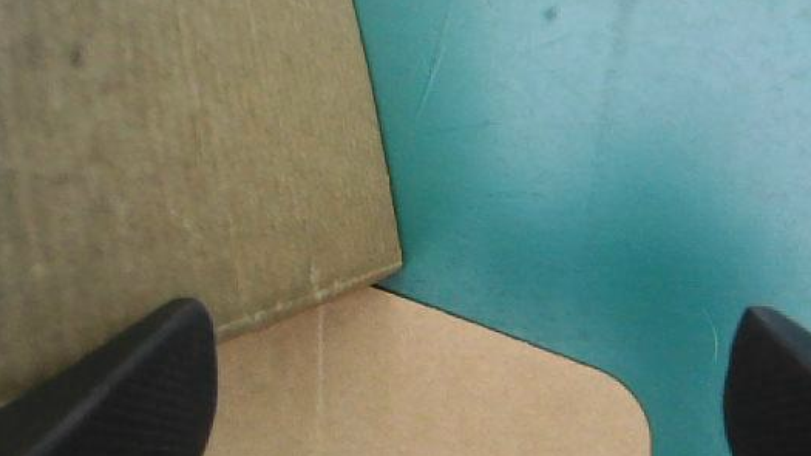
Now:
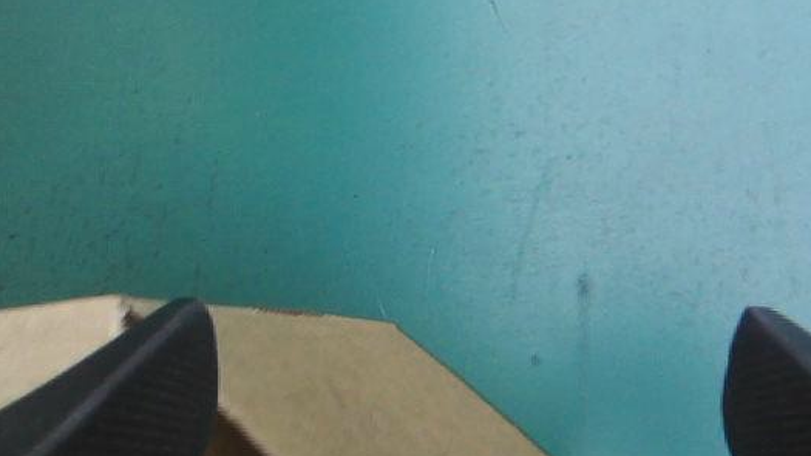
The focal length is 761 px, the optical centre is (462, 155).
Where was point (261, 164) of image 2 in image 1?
out of view
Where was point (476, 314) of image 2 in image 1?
out of view
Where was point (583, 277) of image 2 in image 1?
out of view
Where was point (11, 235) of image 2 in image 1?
out of view
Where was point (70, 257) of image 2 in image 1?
out of view
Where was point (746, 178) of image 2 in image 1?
out of view
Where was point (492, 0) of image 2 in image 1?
out of view
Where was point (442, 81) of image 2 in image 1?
out of view
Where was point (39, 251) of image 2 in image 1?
out of view
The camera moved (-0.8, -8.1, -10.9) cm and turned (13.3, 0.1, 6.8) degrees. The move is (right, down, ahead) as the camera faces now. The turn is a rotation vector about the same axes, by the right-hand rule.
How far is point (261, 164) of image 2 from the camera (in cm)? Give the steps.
Match in image 1: out of view, so can't triangulate
Depth by eye ≈ 39.1 cm
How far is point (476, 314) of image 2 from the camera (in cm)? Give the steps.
Match in image 1: out of view, so can't triangulate
Depth by eye ≈ 34.7 cm
